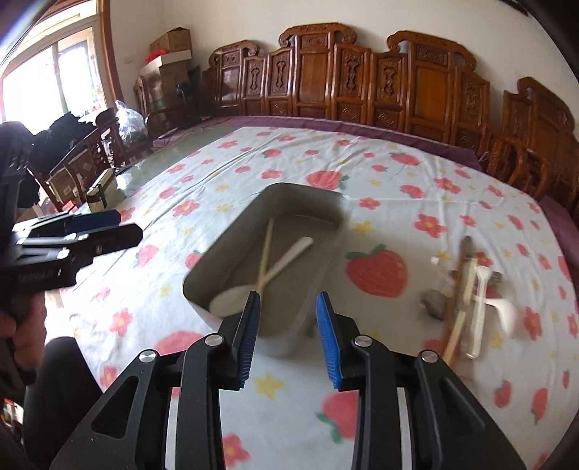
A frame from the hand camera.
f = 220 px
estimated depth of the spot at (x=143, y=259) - 30.1 centimeters
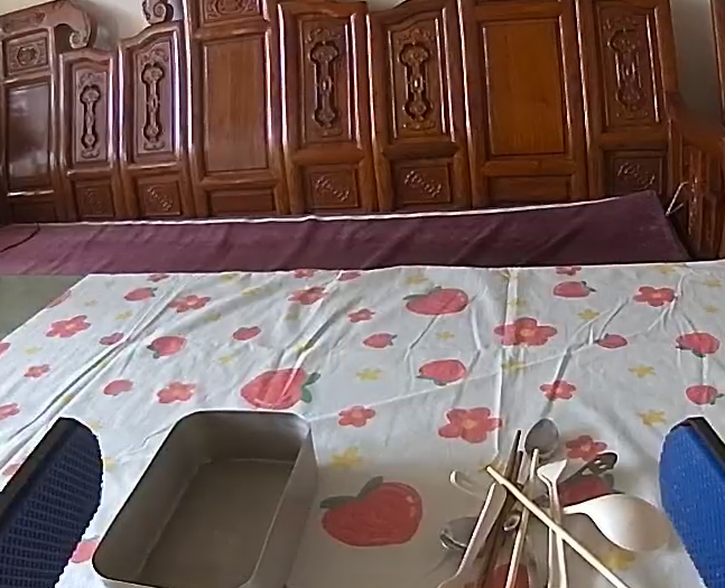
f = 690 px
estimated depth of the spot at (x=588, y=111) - 143.3 centimeters
